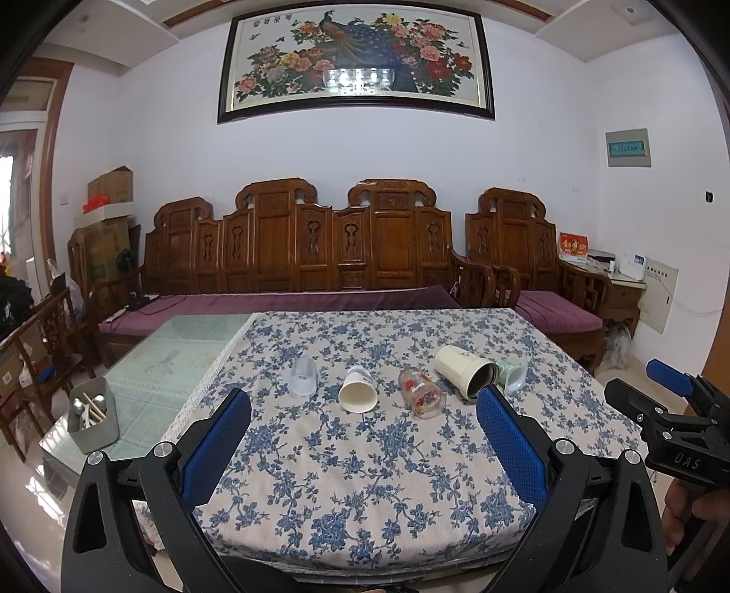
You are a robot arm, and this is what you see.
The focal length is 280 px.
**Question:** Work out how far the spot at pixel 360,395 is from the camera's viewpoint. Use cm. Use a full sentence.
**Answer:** Along the camera's viewing axis, the spot at pixel 360,395 is 50.4 centimetres out.

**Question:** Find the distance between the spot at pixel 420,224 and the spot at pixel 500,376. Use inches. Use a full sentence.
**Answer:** The straight-line distance between the spot at pixel 420,224 and the spot at pixel 500,376 is 48.5 inches.

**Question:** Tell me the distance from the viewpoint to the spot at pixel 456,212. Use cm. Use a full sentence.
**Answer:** Along the camera's viewing axis, the spot at pixel 456,212 is 161.1 centimetres out.

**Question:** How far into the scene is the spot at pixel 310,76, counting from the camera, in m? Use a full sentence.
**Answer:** The spot at pixel 310,76 lies at roughly 1.295 metres from the camera.

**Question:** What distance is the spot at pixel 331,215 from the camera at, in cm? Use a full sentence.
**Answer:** The estimated depth of the spot at pixel 331,215 from the camera is 158.2 centimetres.

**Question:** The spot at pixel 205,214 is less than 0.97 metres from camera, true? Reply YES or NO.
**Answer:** NO

